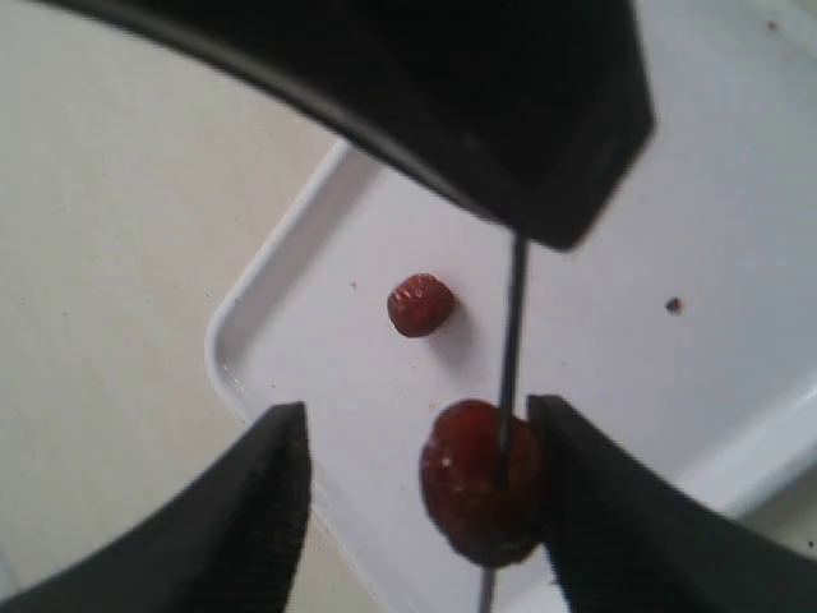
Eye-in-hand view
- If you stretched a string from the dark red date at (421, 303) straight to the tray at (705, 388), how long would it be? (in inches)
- 4.0 inches
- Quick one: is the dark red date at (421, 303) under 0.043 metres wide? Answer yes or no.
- yes
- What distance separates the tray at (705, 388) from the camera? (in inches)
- 8.4 inches
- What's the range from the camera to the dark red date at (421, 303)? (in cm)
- 23.5 centimetres
